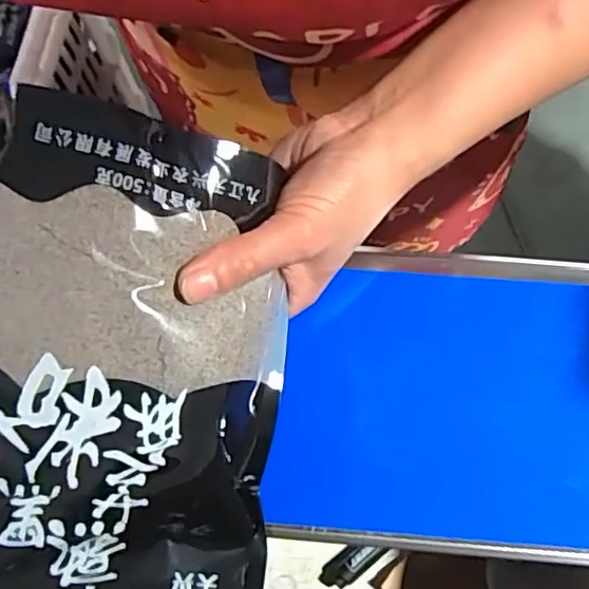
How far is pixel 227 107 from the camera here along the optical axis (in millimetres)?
442

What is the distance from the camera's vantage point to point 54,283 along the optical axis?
24.8 centimetres

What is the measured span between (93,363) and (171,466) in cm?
5.4

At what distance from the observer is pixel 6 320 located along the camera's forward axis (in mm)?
250

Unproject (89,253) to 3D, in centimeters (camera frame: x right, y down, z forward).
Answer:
(-8.0, -1.5, 24.7)

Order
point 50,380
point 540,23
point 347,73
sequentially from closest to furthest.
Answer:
point 50,380
point 540,23
point 347,73

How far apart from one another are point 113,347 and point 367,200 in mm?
128

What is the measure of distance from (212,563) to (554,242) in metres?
1.037

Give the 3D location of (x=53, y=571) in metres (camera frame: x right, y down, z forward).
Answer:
(-0.105, 0.122, 0.263)

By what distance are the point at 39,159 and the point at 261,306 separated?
10.7cm

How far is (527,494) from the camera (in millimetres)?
305

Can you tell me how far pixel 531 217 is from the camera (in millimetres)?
1173

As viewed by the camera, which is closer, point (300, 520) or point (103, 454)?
point (103, 454)

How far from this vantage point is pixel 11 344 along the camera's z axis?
249 mm

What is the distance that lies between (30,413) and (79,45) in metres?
0.442

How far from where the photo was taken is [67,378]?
0.248 metres

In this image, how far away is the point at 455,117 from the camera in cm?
29.4

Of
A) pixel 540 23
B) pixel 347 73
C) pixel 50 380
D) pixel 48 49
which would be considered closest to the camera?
pixel 50 380

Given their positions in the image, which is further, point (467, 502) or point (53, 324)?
point (467, 502)

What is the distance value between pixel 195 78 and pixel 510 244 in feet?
2.958

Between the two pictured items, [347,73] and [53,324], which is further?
[347,73]

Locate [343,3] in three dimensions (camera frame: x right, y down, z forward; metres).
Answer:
(0.017, -0.097, 0.219)

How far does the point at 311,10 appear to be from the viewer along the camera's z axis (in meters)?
0.224
